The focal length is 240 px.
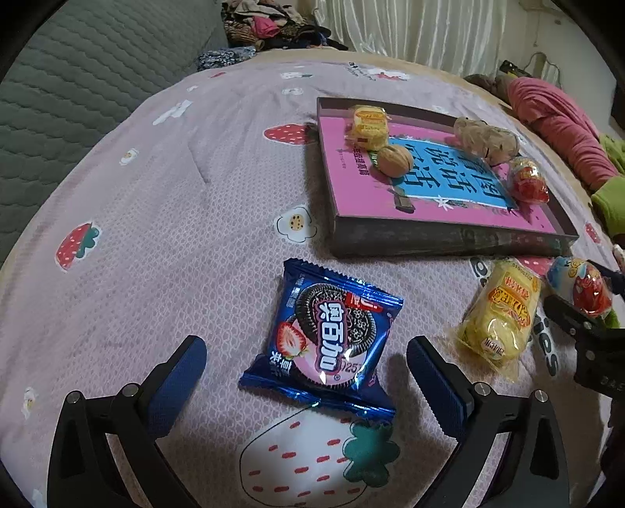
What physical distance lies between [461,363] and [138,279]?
8.28 inches

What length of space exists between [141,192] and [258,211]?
128 millimetres

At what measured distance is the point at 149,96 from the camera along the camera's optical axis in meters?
0.473

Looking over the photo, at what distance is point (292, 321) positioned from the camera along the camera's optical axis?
0.348 ft

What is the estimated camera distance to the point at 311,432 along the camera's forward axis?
0.302 feet

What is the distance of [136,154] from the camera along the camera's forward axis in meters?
0.230

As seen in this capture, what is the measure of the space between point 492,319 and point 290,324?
11.2 cm

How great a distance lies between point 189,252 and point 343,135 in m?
0.210

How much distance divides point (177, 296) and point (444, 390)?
14.5 cm

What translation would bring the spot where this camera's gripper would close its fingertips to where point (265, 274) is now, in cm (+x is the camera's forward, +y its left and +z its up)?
(1.2, 2.6, 3.0)

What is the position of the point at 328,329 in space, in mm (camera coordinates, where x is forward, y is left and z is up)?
(105, -9, -27)

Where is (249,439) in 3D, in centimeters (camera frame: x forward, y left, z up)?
(8.8, 2.7, -7.9)

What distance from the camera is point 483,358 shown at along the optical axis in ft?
0.367

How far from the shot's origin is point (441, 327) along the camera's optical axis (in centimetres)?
12.8

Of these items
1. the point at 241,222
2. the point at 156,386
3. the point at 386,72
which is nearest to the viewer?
the point at 156,386

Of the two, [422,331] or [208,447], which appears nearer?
[208,447]

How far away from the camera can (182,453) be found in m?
0.079

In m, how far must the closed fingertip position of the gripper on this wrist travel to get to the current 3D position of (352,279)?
0.037

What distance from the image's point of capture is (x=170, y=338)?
114 mm

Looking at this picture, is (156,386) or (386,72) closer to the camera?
(156,386)

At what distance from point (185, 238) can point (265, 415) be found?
127 millimetres

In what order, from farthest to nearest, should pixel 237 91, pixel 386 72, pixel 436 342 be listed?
pixel 386 72
pixel 237 91
pixel 436 342

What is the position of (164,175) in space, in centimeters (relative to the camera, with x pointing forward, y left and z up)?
(20.0, 14.6, 9.3)

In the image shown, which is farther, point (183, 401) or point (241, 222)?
point (241, 222)

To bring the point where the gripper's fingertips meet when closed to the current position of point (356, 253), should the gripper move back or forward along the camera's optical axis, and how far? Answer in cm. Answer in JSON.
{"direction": "forward", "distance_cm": 2.7}

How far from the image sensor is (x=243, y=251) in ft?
0.497

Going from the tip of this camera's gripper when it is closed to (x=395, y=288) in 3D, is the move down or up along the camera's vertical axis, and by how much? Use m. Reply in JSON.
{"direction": "up", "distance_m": 0.022}
